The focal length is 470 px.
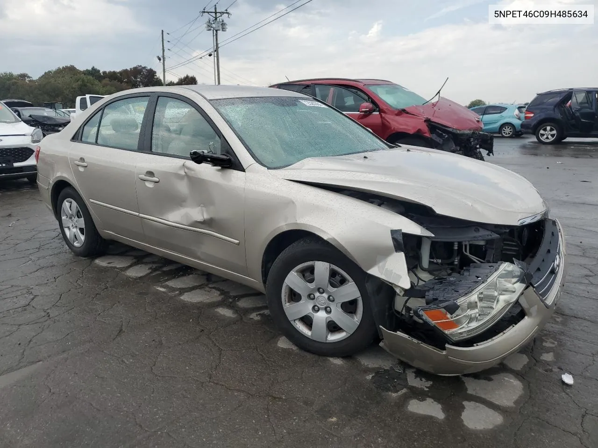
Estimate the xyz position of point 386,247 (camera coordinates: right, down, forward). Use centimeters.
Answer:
(44, 12, 235)

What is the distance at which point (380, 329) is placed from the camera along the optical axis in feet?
7.98

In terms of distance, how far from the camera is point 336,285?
2.62 m

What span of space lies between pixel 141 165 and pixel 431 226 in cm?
227

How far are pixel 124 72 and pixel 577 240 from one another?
76.2 metres

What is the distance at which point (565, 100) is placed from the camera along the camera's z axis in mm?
14086

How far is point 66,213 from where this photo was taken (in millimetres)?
4570

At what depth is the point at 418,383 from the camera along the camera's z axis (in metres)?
2.50

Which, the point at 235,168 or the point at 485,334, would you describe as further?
the point at 235,168

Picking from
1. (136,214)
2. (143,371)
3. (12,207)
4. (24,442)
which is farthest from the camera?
(12,207)

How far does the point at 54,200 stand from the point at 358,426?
3876mm

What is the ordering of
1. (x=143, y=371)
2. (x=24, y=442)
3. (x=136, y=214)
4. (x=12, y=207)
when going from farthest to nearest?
1. (x=12, y=207)
2. (x=136, y=214)
3. (x=143, y=371)
4. (x=24, y=442)

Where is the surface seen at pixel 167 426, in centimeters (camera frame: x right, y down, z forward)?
(-62, 96, 221)

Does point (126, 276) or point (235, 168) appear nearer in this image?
point (235, 168)

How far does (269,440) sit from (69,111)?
2718cm

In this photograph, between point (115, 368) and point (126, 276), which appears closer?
point (115, 368)

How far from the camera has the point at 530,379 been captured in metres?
2.53

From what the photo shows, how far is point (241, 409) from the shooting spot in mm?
2324

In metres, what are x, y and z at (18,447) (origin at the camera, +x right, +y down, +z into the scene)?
(-1.25, 1.00, 2.10)

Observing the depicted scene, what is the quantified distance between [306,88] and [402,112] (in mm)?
1888

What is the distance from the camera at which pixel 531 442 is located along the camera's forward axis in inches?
81.6

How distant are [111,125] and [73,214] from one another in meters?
0.99

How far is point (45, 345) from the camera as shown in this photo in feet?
9.73
